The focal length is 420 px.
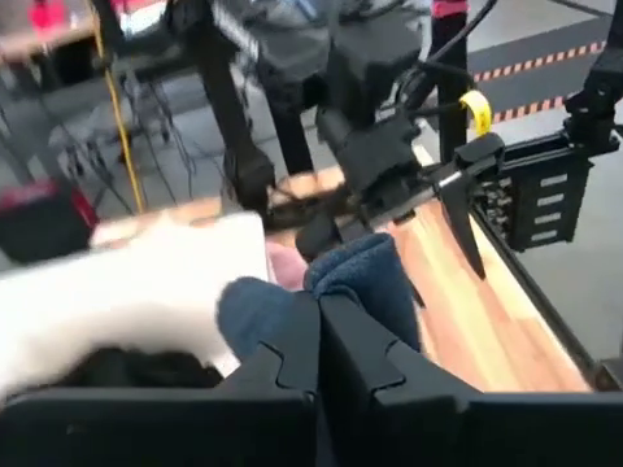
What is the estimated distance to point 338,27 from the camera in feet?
1.134

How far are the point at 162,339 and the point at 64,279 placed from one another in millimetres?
144

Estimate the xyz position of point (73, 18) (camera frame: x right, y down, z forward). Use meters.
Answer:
(-1.147, -1.035, 1.935)

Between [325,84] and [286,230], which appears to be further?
[286,230]

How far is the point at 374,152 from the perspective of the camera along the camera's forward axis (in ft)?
1.186

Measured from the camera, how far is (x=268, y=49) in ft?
1.434

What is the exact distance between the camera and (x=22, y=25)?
2.031 m

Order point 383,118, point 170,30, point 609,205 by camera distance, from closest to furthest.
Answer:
point 383,118
point 170,30
point 609,205

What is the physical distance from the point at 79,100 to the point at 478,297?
97.45 inches

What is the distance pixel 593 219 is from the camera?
1587 millimetres

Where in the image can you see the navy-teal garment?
[352,282]

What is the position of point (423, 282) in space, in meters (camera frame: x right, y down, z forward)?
(0.164, 0.072, 0.633)

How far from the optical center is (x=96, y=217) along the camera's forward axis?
2252 mm

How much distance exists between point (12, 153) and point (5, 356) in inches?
97.13

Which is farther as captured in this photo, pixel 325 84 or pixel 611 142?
pixel 611 142

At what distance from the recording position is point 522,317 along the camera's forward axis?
1.828 feet

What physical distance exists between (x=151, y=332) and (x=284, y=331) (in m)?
0.509

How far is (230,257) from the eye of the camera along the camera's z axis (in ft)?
1.592
